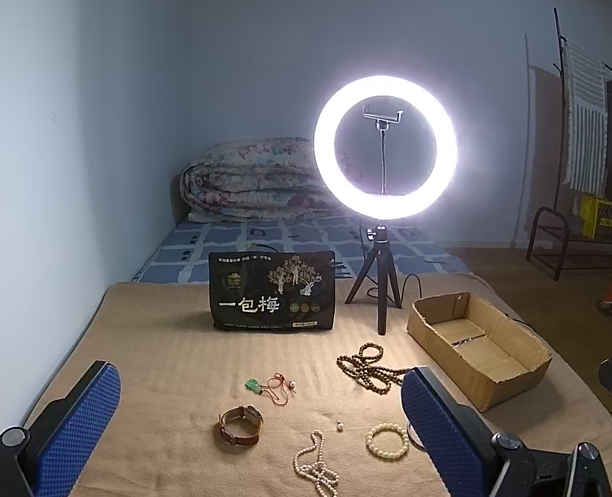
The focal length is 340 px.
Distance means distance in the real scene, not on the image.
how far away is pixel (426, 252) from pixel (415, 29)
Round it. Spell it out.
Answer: One hundred twenty-eight centimetres.
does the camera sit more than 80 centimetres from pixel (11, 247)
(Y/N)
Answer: N.
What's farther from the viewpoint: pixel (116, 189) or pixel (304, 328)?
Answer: Pixel (116, 189).
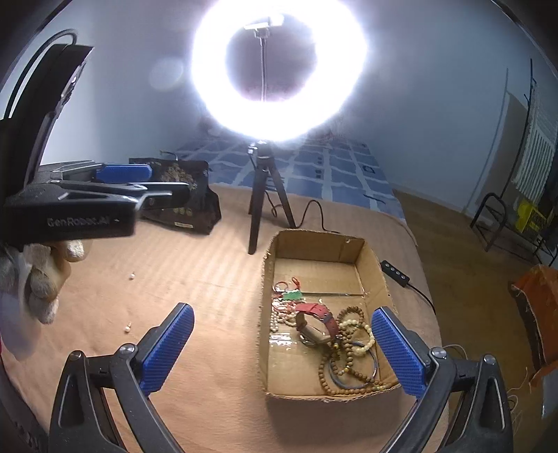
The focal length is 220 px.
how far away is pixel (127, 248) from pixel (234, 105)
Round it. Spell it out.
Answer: Thirty-five centimetres.
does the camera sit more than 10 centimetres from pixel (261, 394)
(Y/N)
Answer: Y.
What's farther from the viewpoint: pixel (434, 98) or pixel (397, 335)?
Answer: Pixel (434, 98).
